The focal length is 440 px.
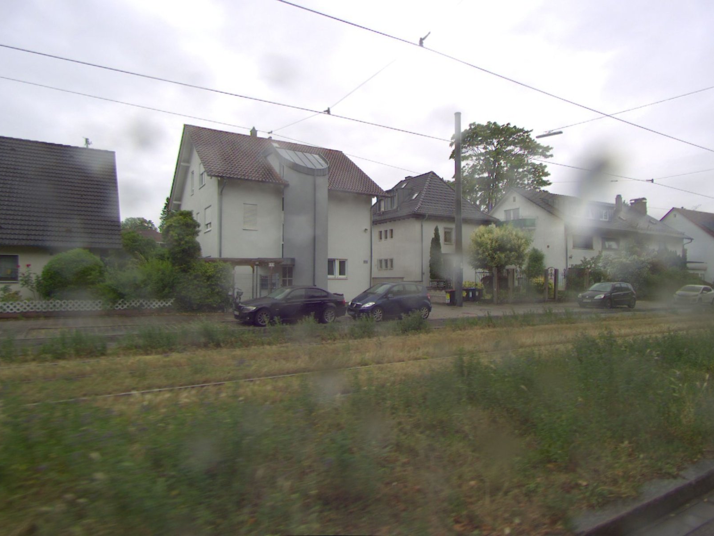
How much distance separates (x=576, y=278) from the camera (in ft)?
130

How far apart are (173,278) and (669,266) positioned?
1660 inches

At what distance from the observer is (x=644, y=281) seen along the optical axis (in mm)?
38203

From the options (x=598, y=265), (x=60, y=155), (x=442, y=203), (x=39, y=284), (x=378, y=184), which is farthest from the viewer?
(x=598, y=265)

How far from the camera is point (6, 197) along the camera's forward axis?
66.7 feet

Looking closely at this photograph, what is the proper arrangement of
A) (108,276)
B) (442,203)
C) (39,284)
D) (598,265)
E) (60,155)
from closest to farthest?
(108,276) → (39,284) → (60,155) → (442,203) → (598,265)

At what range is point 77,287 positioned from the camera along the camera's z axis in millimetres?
18568

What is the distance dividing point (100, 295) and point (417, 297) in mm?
13034

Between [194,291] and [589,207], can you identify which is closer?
[194,291]

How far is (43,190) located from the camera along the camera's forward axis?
2155cm

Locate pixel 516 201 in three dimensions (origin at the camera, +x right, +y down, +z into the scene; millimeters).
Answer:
(15868, -6421, 45018)

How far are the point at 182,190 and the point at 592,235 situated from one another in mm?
37352

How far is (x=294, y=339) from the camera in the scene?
1060 centimetres

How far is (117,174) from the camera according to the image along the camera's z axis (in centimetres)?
2488

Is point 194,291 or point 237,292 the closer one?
point 194,291

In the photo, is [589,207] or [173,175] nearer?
[173,175]

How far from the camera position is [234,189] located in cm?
2474

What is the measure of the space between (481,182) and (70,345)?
6361 cm

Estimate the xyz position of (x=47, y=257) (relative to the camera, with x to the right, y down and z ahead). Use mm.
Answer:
(-13624, -432, 18686)

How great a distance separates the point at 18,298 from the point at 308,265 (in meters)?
13.9

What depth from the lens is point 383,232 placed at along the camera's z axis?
129 ft

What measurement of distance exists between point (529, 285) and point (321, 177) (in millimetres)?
16683

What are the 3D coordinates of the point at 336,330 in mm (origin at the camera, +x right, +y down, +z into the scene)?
(-557, 1627, 11863)
